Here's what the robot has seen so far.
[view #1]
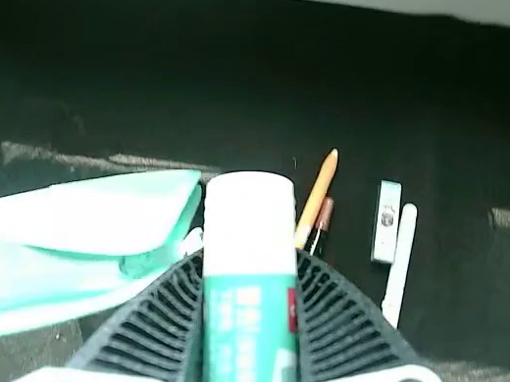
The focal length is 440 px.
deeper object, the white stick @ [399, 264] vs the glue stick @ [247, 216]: The white stick.
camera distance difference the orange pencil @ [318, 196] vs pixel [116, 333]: 28.8 cm.
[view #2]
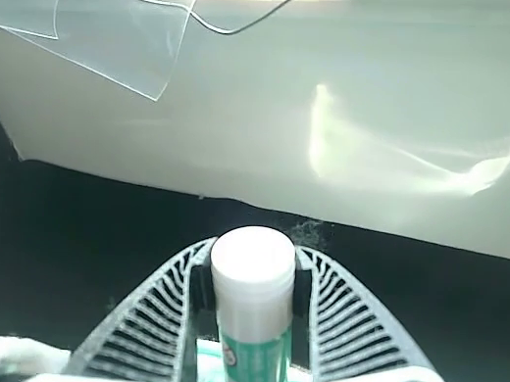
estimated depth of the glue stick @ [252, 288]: 11.3 cm.
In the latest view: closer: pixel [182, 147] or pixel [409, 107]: Pixel [409, 107].
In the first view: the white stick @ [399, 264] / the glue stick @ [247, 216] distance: 28.2 cm.
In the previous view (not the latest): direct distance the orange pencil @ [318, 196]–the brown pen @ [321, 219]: 2.1 cm.
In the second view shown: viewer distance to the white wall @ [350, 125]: 40.7 cm.
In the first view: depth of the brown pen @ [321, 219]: 37.7 cm.
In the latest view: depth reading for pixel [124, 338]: 9.6 cm.
